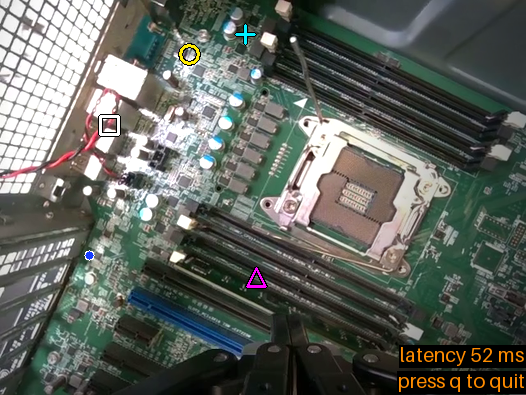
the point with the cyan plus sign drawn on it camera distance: 8in
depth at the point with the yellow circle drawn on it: 8in
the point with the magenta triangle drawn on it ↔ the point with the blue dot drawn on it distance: 4in
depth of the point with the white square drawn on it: 7in
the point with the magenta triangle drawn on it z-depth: 8in
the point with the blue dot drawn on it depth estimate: 8in
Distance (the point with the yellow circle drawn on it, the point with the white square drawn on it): 3in
